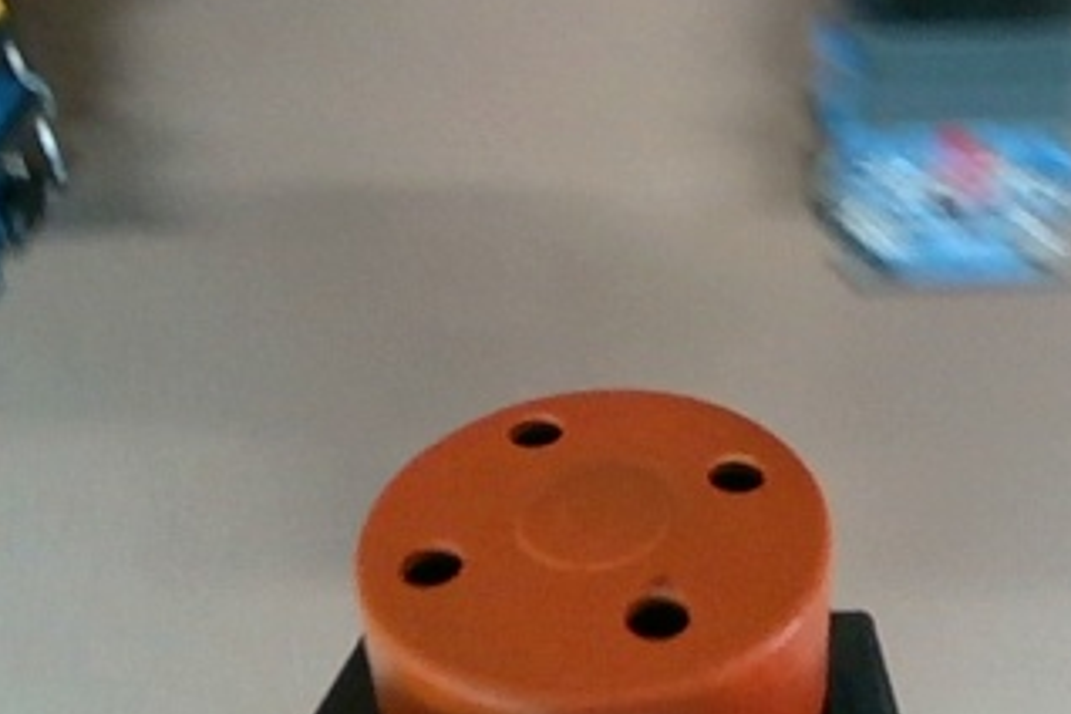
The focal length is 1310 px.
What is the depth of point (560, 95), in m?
0.198
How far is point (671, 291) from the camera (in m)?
0.217
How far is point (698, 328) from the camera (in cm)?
22.1
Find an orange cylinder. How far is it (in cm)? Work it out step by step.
Position in the image: (594, 577)
Endpoints: (378, 687), (823, 687)
Span in pixels = 823 - 378 = 445 px
Physical span ~ 3.9 cm
Depth = focal length * physical span / span in pixels = 1310 * 3.9 / 445 = 11.5 cm
